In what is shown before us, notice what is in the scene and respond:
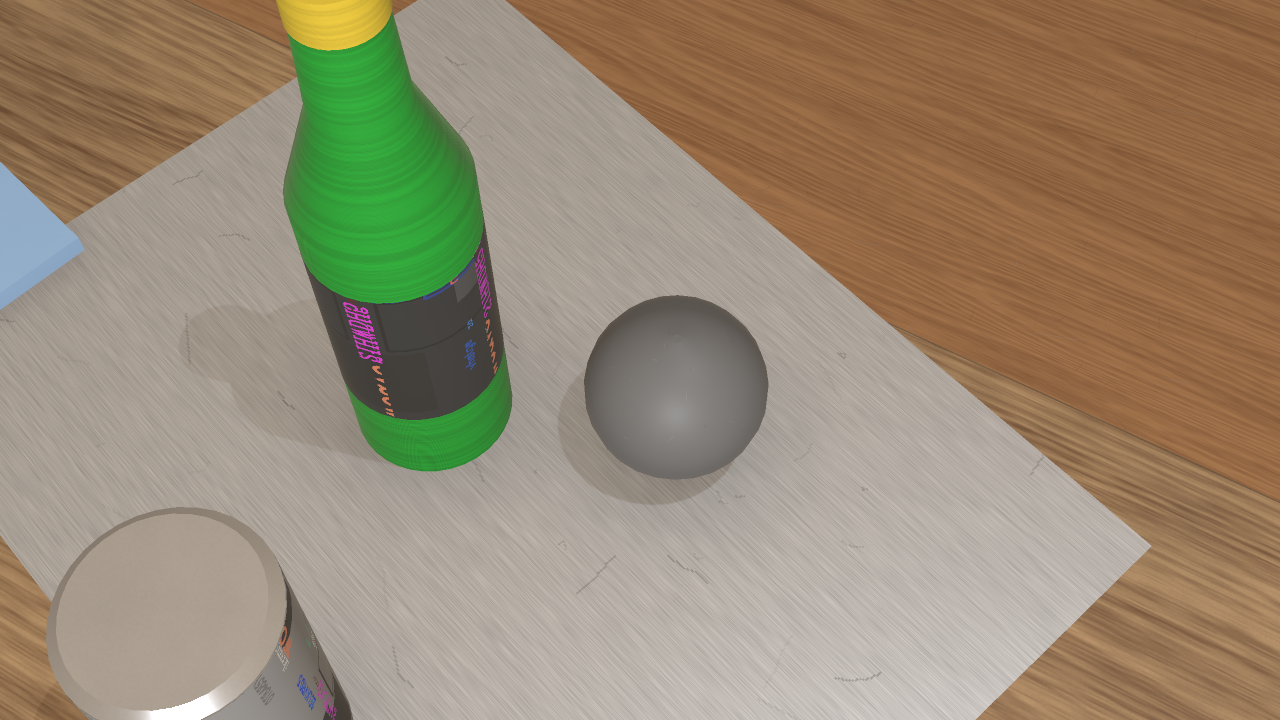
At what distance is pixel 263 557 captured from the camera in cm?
44.2

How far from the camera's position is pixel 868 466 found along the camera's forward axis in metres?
0.59

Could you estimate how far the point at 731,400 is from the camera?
0.54m

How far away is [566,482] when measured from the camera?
589mm

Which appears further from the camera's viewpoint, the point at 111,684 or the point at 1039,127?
the point at 1039,127

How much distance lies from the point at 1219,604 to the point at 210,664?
1.147 ft

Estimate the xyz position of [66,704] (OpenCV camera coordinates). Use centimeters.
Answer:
(-19.9, 12.0, 54.7)

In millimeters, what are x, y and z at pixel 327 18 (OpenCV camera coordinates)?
(-81, -88, 406)

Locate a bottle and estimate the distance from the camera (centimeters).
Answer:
(393,241), 47.0 centimeters

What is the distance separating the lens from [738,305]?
629 mm

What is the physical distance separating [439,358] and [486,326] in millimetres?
21

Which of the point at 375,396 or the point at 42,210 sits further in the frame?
the point at 42,210

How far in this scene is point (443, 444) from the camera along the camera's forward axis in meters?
0.57

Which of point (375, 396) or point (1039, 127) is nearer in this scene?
point (375, 396)

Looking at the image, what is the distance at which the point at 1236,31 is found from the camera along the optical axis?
6.355 ft

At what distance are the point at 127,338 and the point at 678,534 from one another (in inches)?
9.20

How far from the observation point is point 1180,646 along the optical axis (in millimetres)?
553
